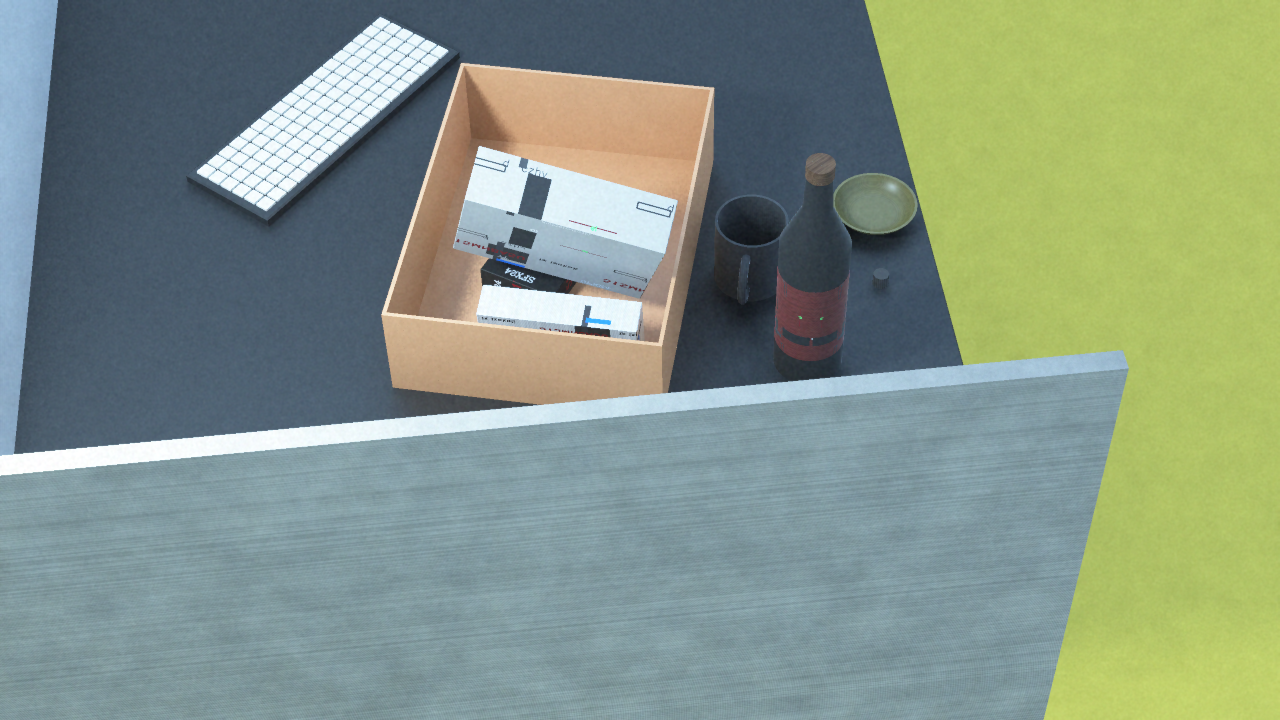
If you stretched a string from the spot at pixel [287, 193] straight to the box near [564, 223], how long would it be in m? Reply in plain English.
Approximately 0.48 metres.

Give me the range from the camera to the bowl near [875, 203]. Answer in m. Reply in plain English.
Roughly 2.56 metres.

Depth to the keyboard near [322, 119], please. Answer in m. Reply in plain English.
Estimated at 2.65 metres.

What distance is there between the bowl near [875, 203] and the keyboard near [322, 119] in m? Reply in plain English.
Around 0.68 metres, point to point.

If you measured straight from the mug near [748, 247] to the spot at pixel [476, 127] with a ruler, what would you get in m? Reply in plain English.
Just about 0.42 metres.

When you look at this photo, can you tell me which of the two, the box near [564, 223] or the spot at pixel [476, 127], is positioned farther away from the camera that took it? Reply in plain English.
The spot at pixel [476, 127] is farther.

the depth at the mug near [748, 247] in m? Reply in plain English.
The camera is 2.40 metres from the mug near [748, 247].

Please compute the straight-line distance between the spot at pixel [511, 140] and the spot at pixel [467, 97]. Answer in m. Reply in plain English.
About 0.08 metres, straight-line.

